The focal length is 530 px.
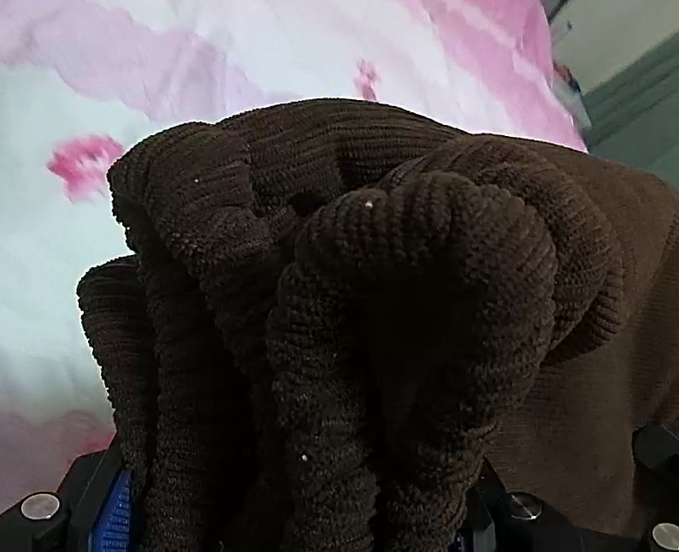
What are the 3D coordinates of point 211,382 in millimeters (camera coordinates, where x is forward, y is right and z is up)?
(90, -22, -19)

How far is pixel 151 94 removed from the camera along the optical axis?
17.47 inches

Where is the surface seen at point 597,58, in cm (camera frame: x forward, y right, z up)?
(219.1, 128.0, 103.7)

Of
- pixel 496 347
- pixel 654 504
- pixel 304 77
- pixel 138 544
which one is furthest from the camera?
pixel 304 77

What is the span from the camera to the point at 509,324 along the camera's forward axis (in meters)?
0.064

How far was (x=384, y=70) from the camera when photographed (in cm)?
69.8

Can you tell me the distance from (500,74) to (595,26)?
150.7 cm

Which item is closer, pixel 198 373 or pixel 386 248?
pixel 386 248

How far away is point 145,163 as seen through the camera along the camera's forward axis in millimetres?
84

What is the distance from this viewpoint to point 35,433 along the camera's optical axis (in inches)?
11.58

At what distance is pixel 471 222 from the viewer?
66 millimetres

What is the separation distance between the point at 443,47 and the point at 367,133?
897 mm

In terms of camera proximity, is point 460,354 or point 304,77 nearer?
point 460,354

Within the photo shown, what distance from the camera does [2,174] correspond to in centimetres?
33.3

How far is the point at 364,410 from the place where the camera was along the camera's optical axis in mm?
76

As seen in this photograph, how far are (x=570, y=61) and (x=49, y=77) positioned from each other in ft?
8.082

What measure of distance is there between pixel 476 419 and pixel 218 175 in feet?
0.181

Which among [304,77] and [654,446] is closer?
[654,446]

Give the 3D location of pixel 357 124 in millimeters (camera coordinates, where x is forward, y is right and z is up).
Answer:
(99, 4, 29)

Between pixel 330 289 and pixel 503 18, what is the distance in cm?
141.1

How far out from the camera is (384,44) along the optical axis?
733 mm

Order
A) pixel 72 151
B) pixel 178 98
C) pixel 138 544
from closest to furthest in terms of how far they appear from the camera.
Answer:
pixel 138 544
pixel 72 151
pixel 178 98
